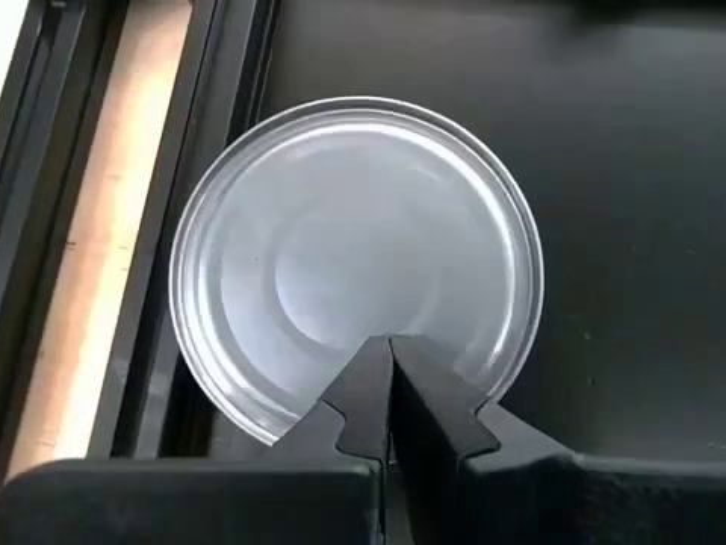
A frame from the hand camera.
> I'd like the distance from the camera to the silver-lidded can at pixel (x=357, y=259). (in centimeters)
Approximately 10.5cm.
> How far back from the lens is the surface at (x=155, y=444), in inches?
The depth is 4.8in.
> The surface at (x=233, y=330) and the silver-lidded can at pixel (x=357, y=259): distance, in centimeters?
roughly 3.1cm
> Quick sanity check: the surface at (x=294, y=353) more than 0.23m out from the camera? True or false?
False.
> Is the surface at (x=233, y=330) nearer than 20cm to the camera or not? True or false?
True.
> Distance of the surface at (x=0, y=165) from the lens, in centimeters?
Close to 13.5cm.
